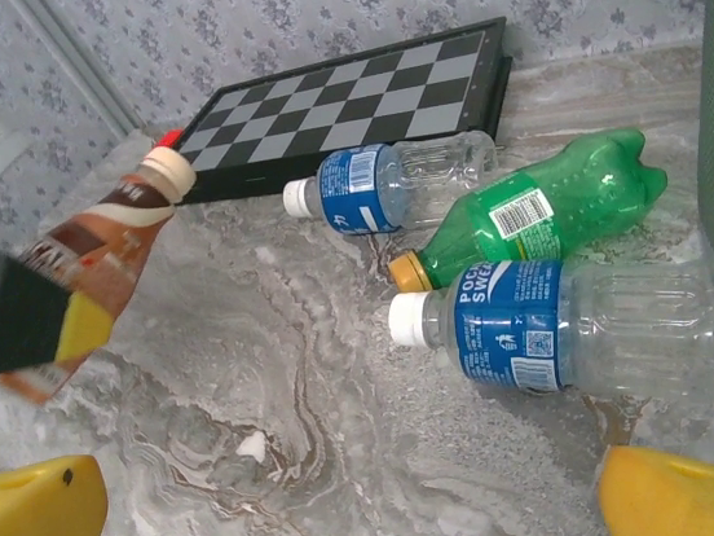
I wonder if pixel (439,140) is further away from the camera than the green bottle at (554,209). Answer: yes
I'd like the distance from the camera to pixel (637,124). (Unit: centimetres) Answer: 37.7 centimetres
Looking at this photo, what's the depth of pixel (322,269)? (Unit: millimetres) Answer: 393 millimetres
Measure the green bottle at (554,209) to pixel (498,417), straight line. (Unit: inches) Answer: 4.5 inches
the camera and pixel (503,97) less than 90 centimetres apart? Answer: yes
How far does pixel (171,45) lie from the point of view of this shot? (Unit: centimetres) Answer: 69.4 centimetres
